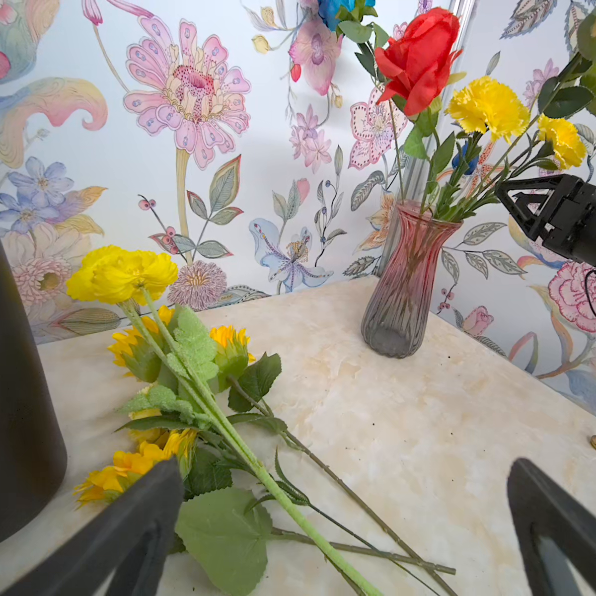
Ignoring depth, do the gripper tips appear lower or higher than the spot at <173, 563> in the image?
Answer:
higher
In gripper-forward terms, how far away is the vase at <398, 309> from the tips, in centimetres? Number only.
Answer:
36.9
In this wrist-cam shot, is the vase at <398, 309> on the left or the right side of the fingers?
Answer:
right
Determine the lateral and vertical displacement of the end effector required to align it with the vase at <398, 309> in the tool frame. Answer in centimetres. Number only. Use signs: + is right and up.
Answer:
7.8, -16.0
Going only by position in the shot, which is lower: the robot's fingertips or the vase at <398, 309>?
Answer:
the robot's fingertips
